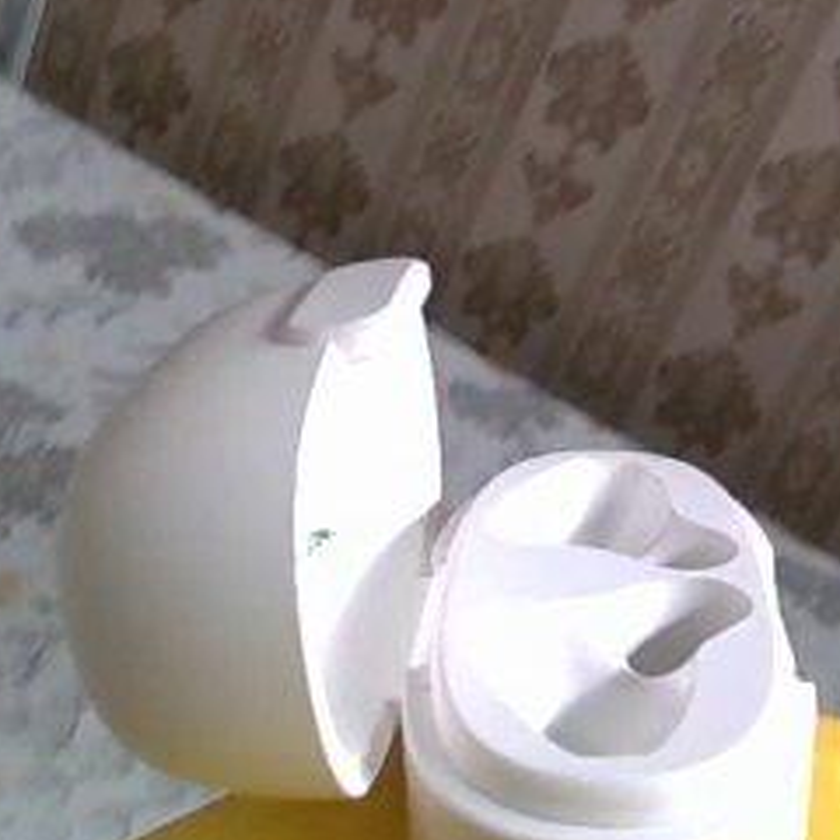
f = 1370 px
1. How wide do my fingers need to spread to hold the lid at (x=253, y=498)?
0.019 m
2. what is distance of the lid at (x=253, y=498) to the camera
0.060 m
